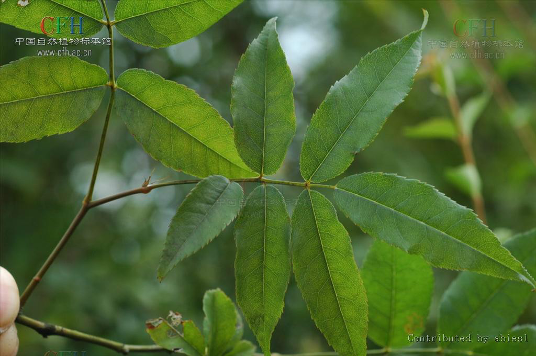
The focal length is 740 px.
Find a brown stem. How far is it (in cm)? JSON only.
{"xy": [52, 255], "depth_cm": 19.2}
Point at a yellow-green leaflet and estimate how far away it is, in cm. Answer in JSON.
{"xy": [177, 126], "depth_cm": 18.5}
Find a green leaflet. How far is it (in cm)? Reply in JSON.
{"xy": [359, 108], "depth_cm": 18.3}
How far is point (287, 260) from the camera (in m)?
0.180
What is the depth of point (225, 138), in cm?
18.5
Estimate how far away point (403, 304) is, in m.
0.215
